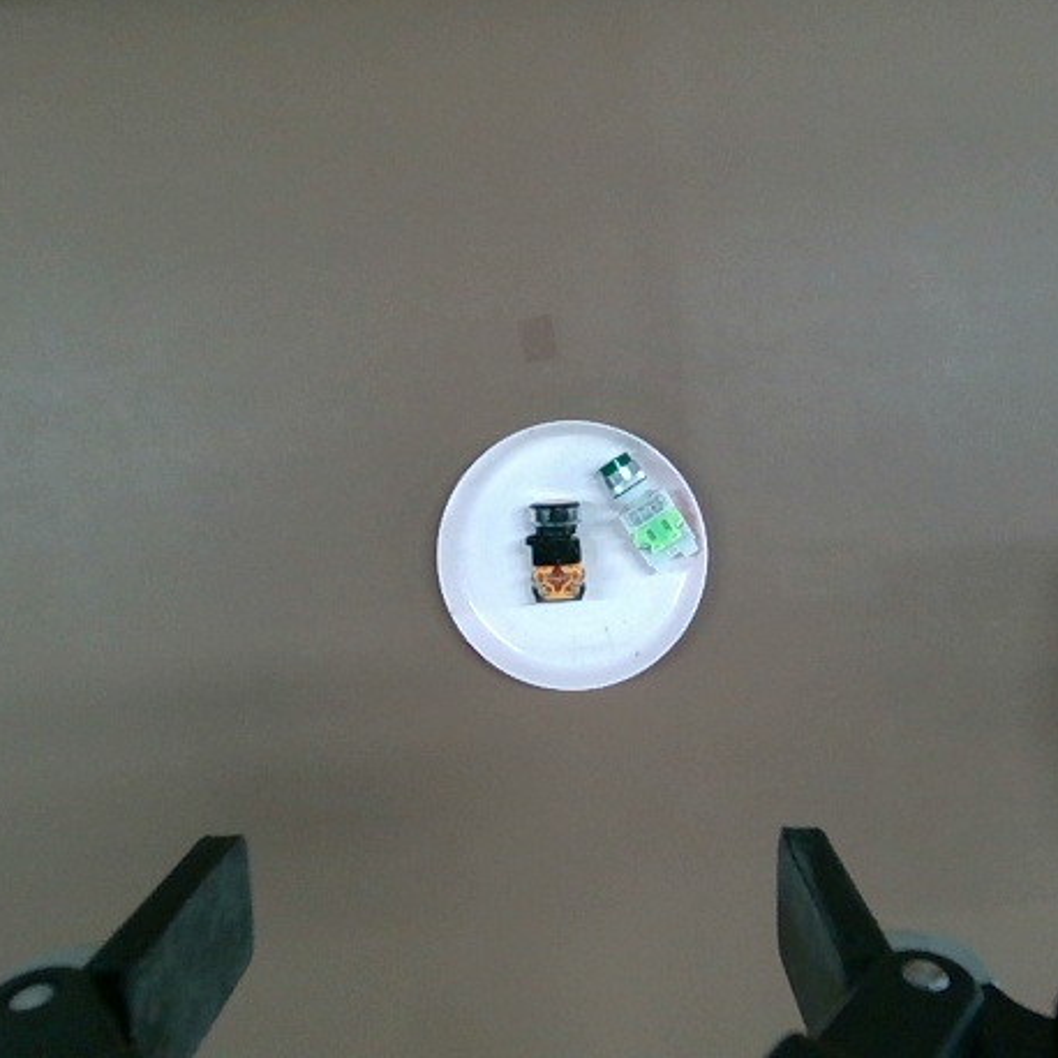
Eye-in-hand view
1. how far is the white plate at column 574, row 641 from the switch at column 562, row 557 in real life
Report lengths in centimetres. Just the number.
6.6
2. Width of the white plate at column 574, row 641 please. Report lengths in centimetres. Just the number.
18.6
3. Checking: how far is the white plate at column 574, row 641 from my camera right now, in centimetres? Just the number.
63.0
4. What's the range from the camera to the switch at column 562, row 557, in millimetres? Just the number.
603
